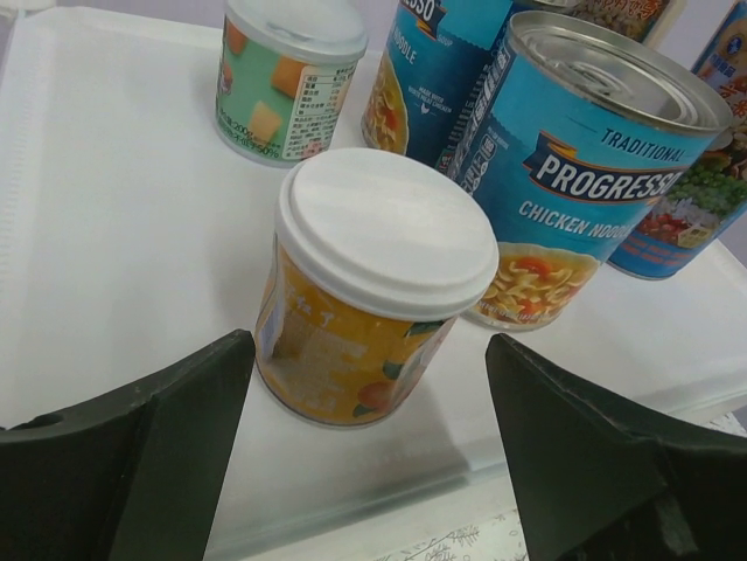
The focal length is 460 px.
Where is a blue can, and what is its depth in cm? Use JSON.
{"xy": [584, 164], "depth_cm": 14.9}
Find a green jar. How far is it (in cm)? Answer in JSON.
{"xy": [286, 76], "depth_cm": 20.3}
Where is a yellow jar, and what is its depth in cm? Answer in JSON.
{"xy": [374, 292], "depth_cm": 10.9}
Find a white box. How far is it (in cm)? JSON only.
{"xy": [117, 233], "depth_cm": 18.0}
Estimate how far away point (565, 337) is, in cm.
22.2
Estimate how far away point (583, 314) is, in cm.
23.7
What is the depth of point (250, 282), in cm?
18.8
